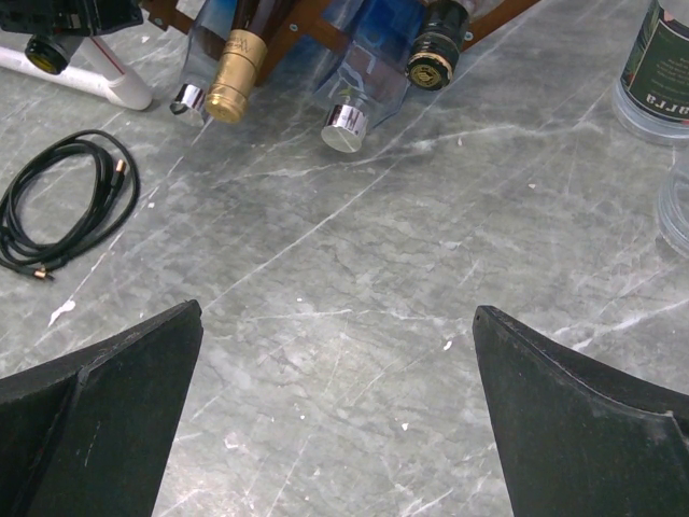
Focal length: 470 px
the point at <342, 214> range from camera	42.4 centimeters
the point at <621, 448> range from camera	6.7 centimeters
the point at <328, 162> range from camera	45.2 centimeters
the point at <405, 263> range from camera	39.1 centimeters
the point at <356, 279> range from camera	39.6 centimeters
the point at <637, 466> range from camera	6.3 centimeters
